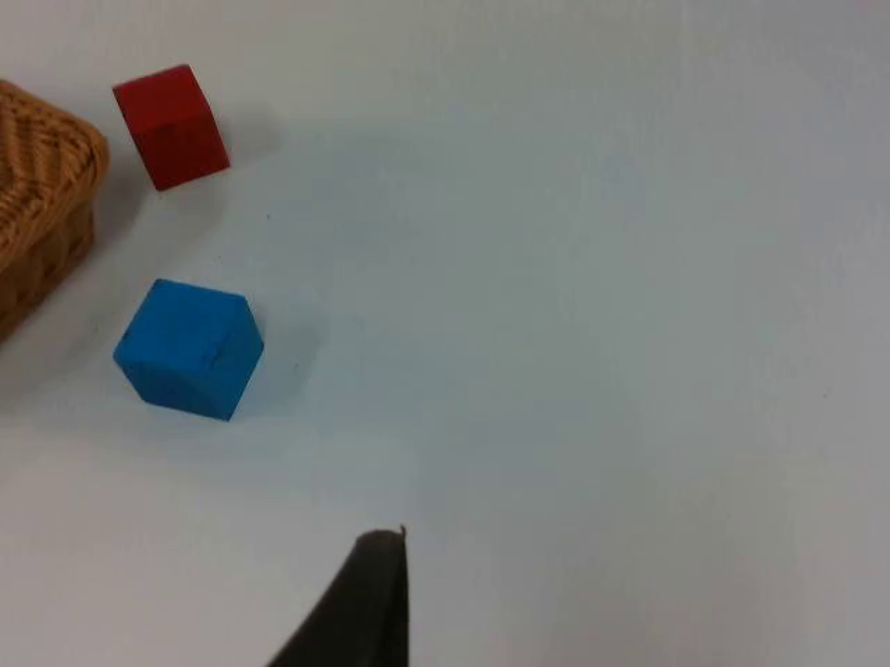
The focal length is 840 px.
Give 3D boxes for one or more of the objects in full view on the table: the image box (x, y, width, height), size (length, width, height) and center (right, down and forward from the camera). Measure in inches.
- blue cube: [114, 279, 149, 142]; [2.0, 2.0, 1.9]; [-5.0, 0.5, 17.2] in

